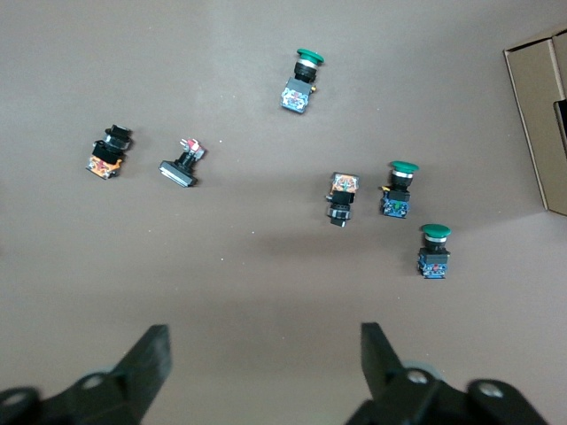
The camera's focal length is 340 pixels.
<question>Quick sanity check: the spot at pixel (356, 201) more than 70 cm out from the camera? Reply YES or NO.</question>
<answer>NO</answer>
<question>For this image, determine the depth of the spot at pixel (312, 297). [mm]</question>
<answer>558 mm</answer>
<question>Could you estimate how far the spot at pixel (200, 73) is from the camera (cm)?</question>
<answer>48.0 cm</answer>
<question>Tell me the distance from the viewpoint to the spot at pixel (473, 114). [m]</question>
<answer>0.483 m</answer>
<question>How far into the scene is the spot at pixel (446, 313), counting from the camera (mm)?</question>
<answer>558 mm</answer>
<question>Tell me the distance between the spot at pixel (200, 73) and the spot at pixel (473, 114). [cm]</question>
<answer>39.1 cm</answer>
